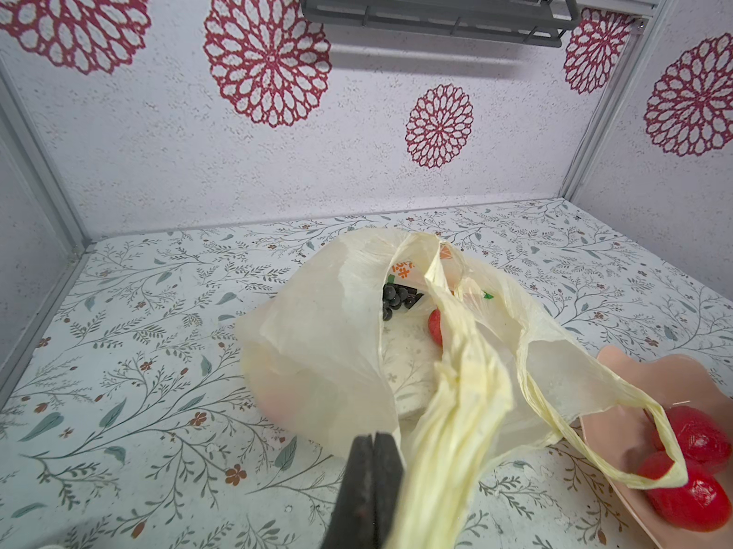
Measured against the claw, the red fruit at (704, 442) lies right.
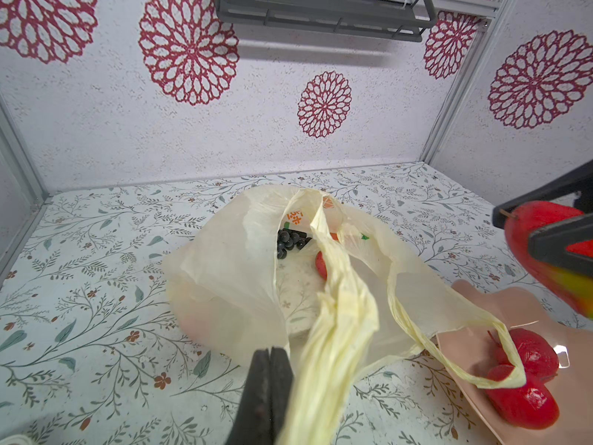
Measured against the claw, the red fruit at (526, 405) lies right.
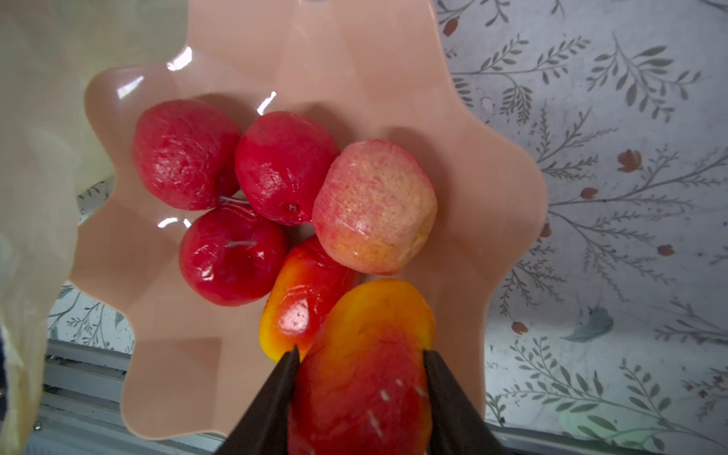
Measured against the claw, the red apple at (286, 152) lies left.
